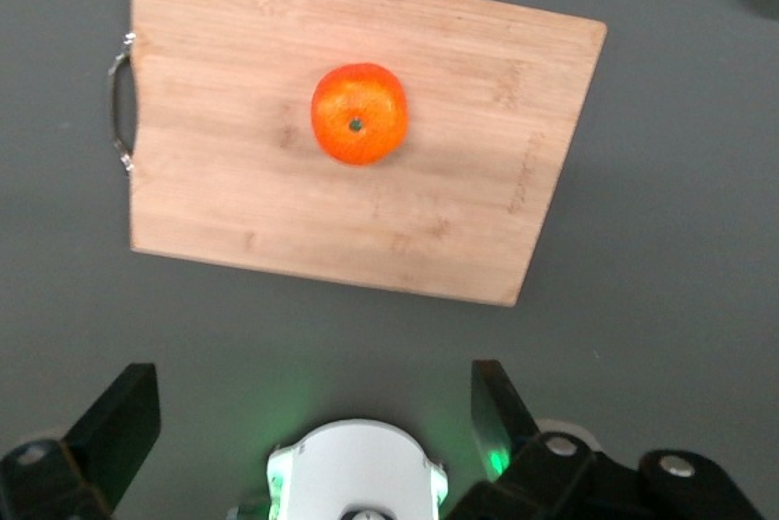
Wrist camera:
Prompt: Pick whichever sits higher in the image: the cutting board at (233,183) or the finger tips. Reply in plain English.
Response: The cutting board at (233,183) is higher in the image.

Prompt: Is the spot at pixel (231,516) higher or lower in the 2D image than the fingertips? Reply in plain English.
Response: The spot at pixel (231,516) is lower in the 2D image.

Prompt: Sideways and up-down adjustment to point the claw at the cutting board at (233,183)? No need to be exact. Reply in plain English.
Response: Move 8 centimeters left and 5 centimeters up.

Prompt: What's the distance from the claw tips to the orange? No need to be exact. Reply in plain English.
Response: It measures 21 centimeters.

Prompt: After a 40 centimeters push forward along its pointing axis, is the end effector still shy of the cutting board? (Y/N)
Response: N

